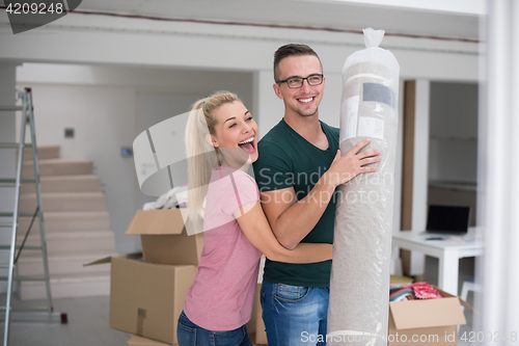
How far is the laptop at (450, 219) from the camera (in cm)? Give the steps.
Edges: (427, 219), (469, 219)
Physical size ~ 34.0 cm
Size in the image = 469 - 427 = 42 px
Focal length ~ 480 px
Depth = focal length * physical size / size in the image = 480 * 34.0 / 42 = 388.6 cm
